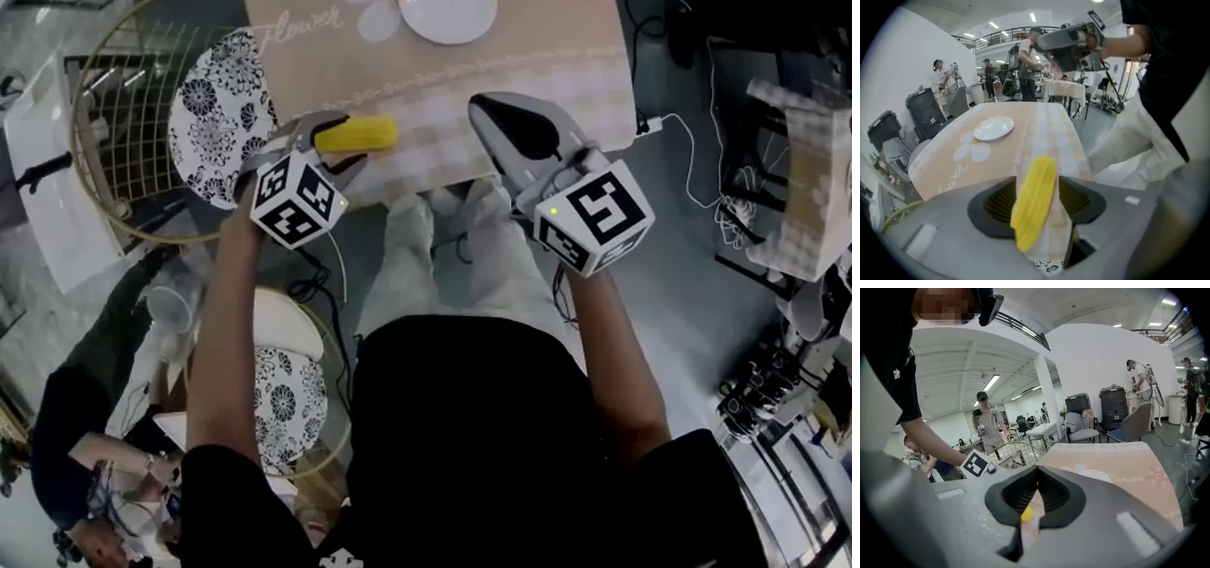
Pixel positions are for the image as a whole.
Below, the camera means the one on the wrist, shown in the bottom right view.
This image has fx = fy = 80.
depth of the spot at pixel (x=1070, y=390): 2.45 m.
est. distance the spot at pixel (x=1070, y=390) to the spot at pixel (x=1074, y=391): 0.13 m.
the spot at pixel (x=1074, y=391) distance to camera: 2.39 m.
